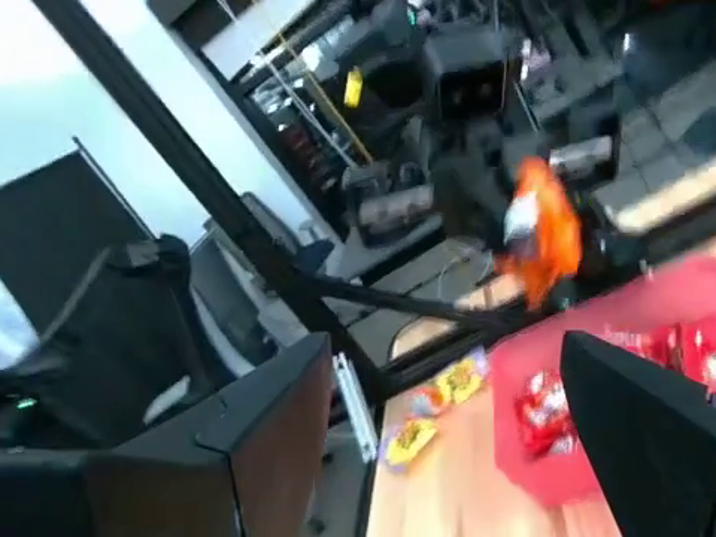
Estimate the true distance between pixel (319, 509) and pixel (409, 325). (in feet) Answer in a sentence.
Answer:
From pixel (319, 509) to pixel (409, 325) it is 4 feet.
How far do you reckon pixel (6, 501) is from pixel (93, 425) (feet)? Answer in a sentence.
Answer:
The estimated distance from pixel (93, 425) to pixel (6, 501) is 7 feet.
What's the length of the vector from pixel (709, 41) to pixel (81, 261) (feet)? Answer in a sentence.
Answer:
Going straight from pixel (709, 41) to pixel (81, 261) covers 13 feet.
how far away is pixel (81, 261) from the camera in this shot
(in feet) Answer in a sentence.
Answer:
From the viewpoint of this photo, pixel (81, 261) is 7 feet away.
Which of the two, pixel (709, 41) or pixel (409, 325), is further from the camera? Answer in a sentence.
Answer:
Of pixel (709, 41) and pixel (409, 325), the one with the larger depth is pixel (709, 41).
